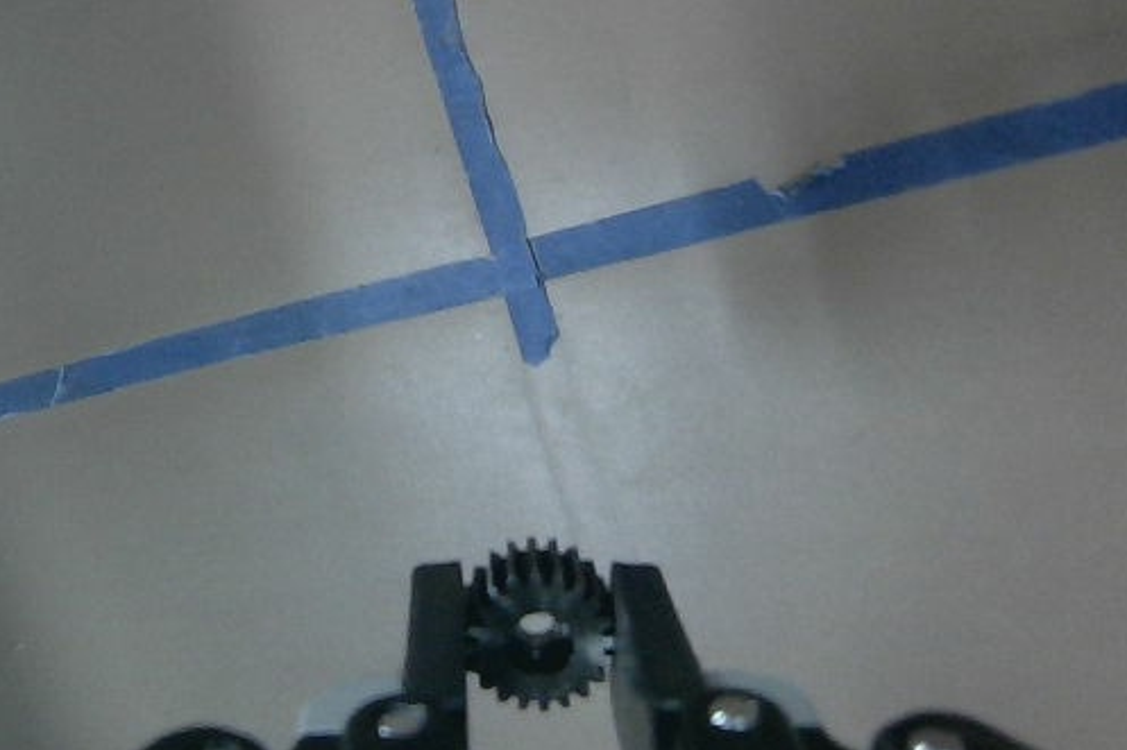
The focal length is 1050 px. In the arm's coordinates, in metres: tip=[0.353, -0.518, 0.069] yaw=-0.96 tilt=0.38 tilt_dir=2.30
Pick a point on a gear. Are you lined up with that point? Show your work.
Gear: at (540, 615)
Going straight down, the gripper lands at: (535, 630)
Error right in the picture ≈ 0.001 m
Error up in the picture ≈ 0.003 m
Picture right, in the arm's axes = (cos(yaw), sin(yaw)) = (cos(-0.96), sin(-0.96)) = (0.574, -0.819)
Picture up, in the arm's axes = (-sin(yaw), cos(yaw)) = (0.819, 0.574)
Move = error right × picture right + error up × picture up = 0.001 × (0.574, -0.819) + 0.003 × (0.819, 0.574) = (0.003, 0.001) m
Goal = tip + move = (0.353, -0.518) + (0.003, 0.001) = (0.356, -0.517) m
Length of the move = √(0.003² + 0.001²) = 0.003 m
Lined up (within 0.02 m)? 0.003 < 0.02, so yes
